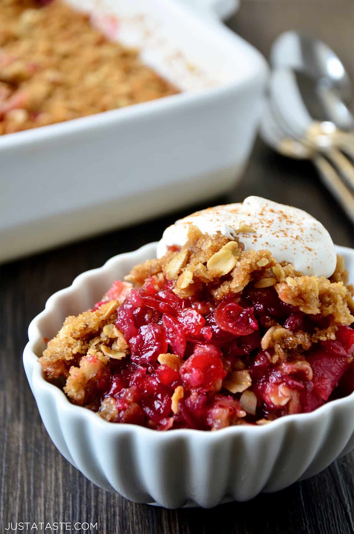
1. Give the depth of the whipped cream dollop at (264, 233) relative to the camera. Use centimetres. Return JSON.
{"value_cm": 30.6}
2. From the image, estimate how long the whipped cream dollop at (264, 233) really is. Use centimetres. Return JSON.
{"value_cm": 5.4}
